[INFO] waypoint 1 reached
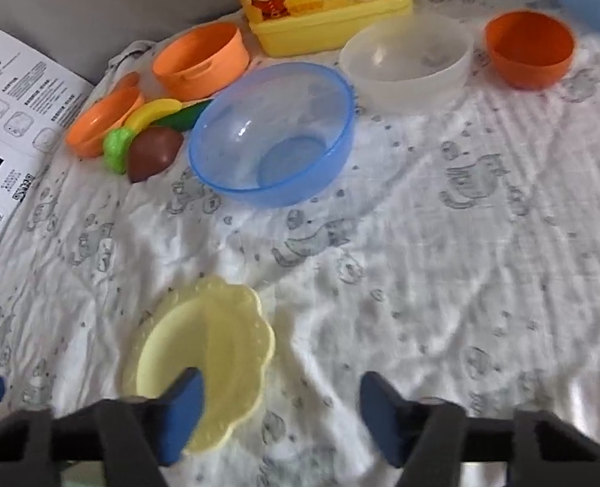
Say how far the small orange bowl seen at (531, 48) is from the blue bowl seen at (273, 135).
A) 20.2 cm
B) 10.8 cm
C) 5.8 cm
A
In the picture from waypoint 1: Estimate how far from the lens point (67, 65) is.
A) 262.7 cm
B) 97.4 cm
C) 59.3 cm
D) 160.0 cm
C
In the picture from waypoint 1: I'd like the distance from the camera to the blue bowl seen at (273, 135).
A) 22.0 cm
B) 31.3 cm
B
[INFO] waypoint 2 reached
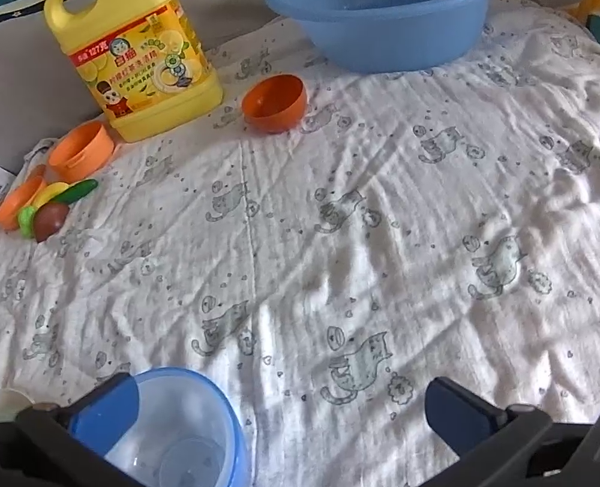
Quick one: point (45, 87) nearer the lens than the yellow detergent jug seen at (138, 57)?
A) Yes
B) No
B
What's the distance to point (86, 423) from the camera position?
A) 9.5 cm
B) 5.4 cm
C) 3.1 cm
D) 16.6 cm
A
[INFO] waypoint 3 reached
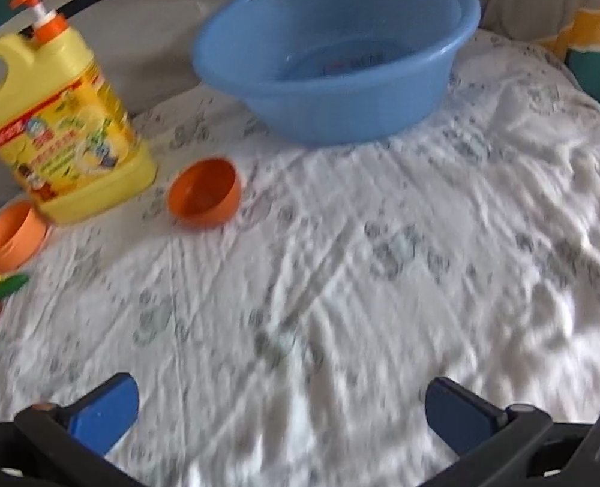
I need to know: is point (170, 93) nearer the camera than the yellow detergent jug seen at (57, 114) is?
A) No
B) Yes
A
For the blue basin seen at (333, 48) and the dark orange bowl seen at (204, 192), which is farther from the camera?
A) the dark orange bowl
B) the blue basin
B
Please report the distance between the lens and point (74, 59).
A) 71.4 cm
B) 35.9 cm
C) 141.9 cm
B
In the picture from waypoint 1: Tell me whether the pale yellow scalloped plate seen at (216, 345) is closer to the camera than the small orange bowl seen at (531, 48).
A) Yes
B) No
A
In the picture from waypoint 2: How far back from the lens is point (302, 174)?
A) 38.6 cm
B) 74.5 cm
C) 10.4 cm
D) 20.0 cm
A
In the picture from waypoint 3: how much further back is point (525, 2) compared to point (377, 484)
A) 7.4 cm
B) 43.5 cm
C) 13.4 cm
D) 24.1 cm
D
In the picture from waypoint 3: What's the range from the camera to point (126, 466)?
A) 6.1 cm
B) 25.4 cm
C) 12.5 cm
B
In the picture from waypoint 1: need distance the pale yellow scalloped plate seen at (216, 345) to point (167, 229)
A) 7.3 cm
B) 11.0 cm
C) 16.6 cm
B
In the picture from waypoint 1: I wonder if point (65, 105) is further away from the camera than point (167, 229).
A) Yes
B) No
A
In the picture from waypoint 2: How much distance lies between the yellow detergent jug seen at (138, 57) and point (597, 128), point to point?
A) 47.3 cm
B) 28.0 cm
A
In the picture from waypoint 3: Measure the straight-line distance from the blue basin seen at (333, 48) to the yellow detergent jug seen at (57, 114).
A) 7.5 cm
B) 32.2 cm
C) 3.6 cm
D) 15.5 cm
B
